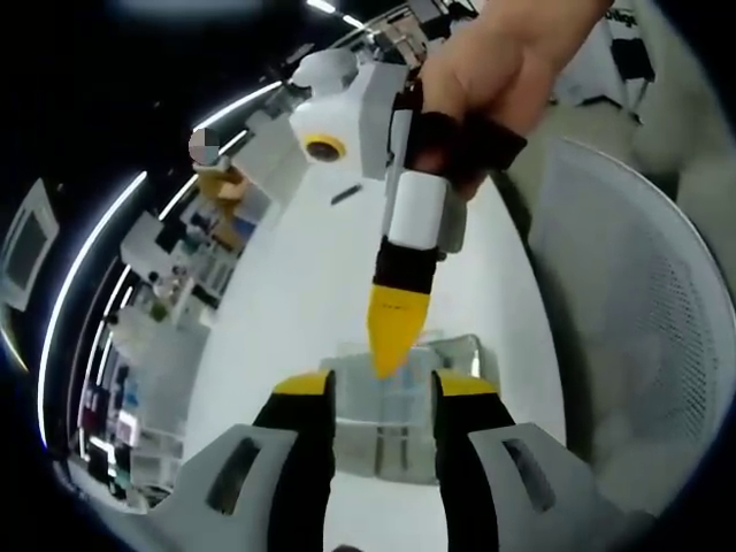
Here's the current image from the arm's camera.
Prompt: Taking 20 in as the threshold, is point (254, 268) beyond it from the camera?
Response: Yes

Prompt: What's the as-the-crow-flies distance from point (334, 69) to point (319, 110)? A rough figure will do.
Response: Point (334, 69) and point (319, 110) are 3 cm apart.

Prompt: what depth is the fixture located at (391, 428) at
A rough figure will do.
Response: The fixture located at (391, 428) is at a depth of 24 cm.

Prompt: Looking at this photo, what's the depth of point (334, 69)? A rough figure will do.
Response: Looking through the camera, point (334, 69) is about 11 cm away.

